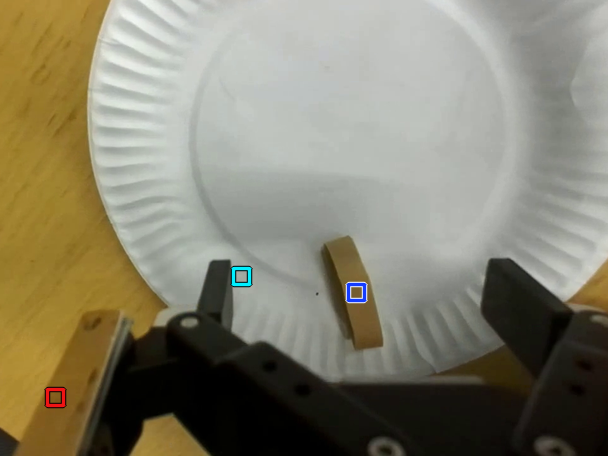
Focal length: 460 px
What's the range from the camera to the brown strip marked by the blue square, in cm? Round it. 22 cm
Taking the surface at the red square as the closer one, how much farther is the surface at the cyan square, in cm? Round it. 15 cm
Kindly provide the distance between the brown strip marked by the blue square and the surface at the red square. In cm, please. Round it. 15 cm
